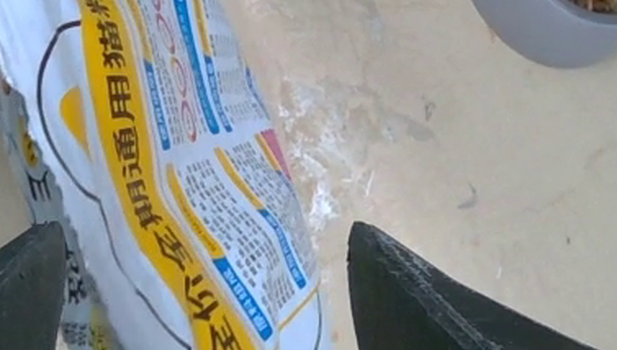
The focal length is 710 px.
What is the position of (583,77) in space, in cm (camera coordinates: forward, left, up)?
(56.8, -20.5, 7.4)

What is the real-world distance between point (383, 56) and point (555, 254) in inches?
7.51

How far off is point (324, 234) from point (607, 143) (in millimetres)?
234

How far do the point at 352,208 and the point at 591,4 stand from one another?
0.760 ft

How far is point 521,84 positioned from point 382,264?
0.457m

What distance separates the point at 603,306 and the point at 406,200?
168mm

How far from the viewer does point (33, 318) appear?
11.7 centimetres

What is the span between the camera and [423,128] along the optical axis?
1.724 ft

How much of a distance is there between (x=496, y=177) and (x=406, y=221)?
0.254 feet

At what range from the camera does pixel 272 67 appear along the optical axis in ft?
1.635

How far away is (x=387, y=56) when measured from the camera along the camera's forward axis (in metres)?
0.523

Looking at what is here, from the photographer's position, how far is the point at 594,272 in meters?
0.554

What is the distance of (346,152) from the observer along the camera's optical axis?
0.507 meters

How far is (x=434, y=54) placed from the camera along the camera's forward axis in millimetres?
534

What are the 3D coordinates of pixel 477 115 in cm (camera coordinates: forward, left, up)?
(53.9, -12.0, 4.4)

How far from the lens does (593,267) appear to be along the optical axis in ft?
1.816

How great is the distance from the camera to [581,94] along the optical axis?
56.6 cm

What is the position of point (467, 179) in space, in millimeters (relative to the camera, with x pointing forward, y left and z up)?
(532, -112, -3)
